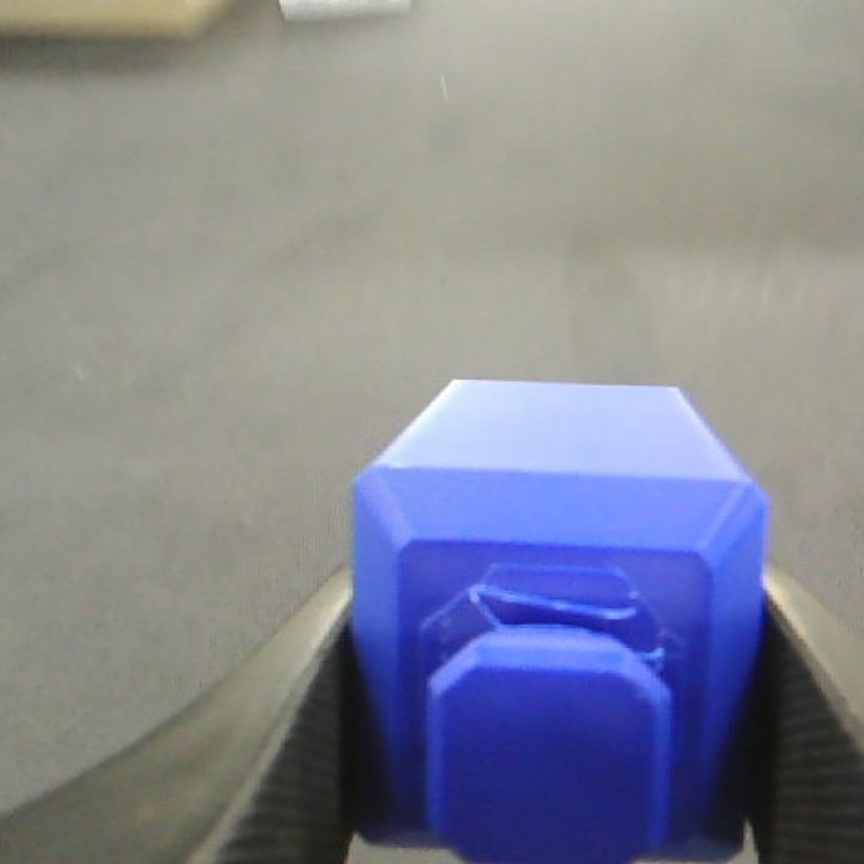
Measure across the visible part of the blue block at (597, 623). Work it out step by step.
Actual span ≈ 4.7 cm
Opposite edges: (353, 619), (759, 626)
Span in pixels = √((759 − 353)² + (626 − 619)²) = 406 px
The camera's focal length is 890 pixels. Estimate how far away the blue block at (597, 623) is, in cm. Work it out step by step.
Depth = focal length × actual span ÷ span in pixels = 890 × 4.7 ÷ 406 = 10.3 cm
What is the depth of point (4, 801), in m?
0.355
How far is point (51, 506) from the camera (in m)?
0.471
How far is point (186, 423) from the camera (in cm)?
51.2
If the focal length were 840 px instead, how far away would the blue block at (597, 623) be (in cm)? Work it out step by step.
Depth = focal length × actual span ÷ span in pixels = 840 × 4.7 ÷ 406 = 9.7 cm
